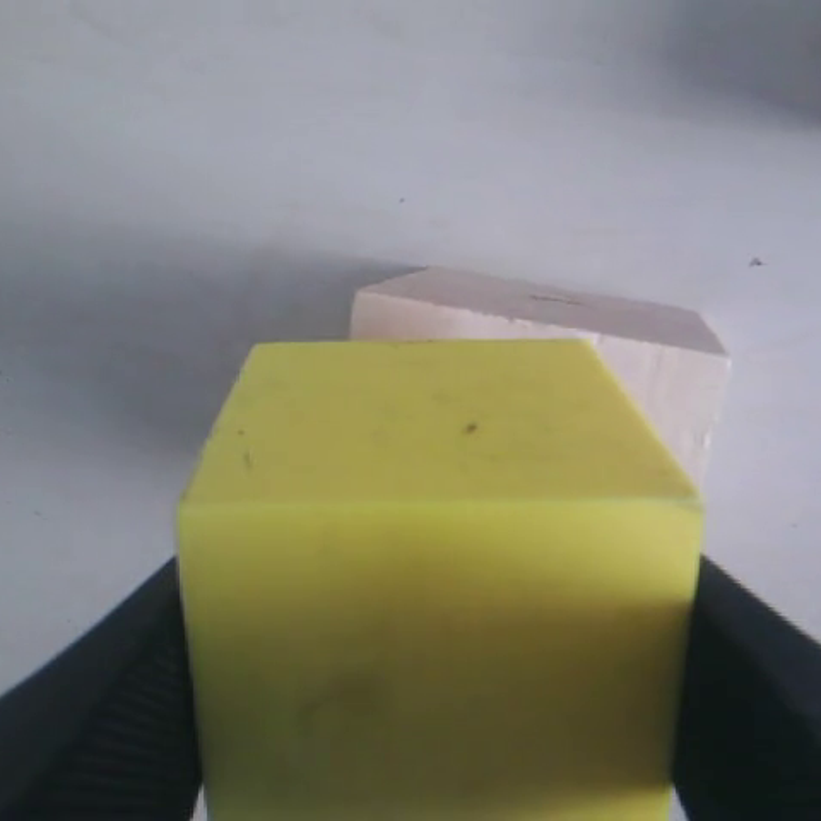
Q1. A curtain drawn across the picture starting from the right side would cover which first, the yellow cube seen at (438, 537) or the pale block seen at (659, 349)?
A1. the pale block

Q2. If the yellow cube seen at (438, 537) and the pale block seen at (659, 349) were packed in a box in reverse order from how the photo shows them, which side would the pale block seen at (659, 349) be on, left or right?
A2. left

